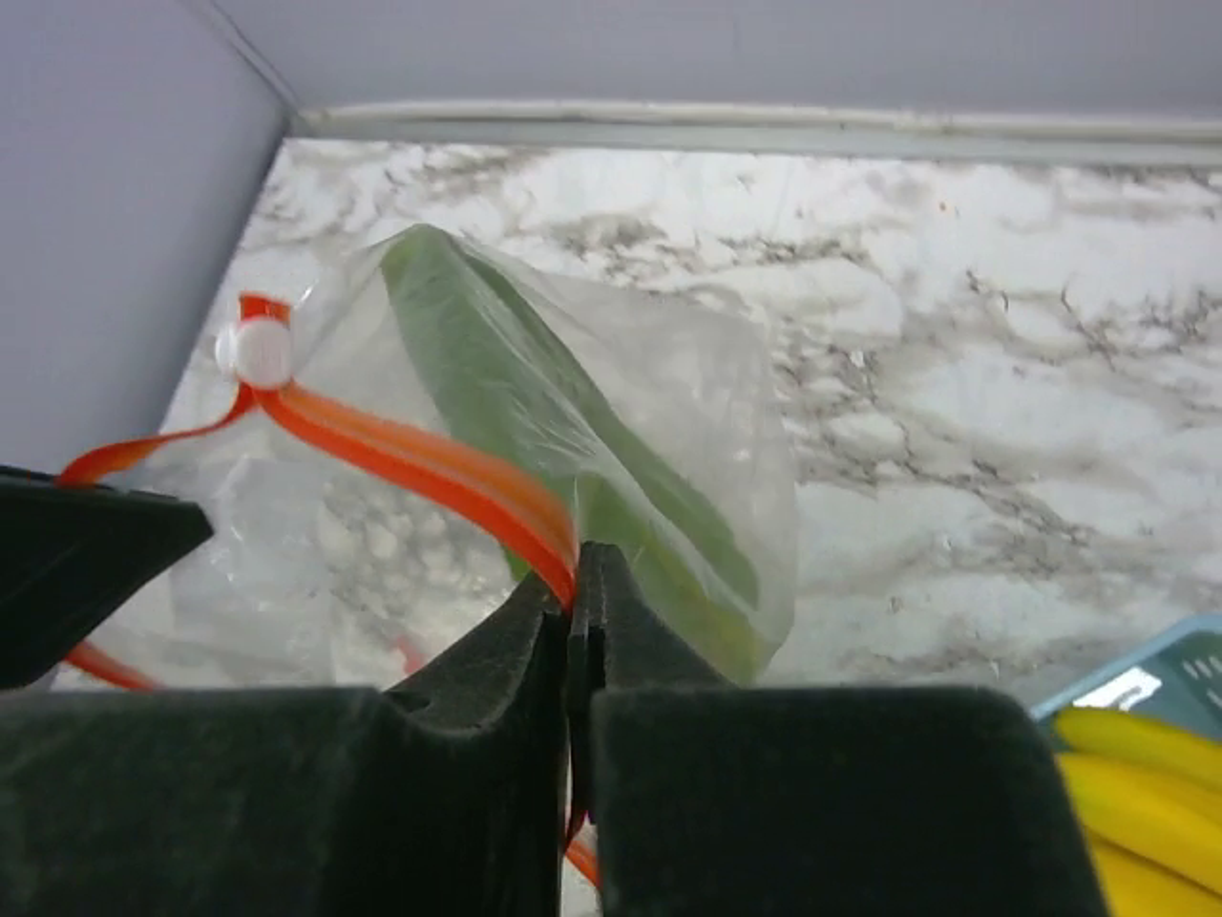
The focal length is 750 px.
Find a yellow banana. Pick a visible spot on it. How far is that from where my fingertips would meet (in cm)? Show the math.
Where the fingertips would meet: at (580, 554), depth ≈ 14.9 cm
Yellow banana: at (1142, 820), depth ≈ 27.3 cm
Forward = object depth − fingertip depth = 27.3 − 14.9 = 12.4 cm
Right of the fingertips ≈ 20.1 cm
Down from the fingertips ≈ 11.4 cm
Total distance = √(forward² + right² + down²) = √(12.4² + 20.1² + 11.4²) = 26.2 cm
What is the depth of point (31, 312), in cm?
60.5
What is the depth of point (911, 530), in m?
0.428
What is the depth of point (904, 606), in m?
0.419
